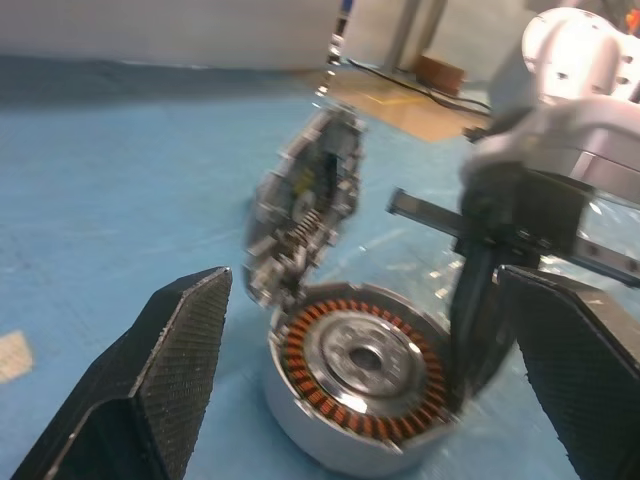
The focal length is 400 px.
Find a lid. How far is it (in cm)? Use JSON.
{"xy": [303, 200], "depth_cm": 17.1}
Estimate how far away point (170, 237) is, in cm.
26.6
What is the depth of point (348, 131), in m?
0.17
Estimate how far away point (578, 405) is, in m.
0.07
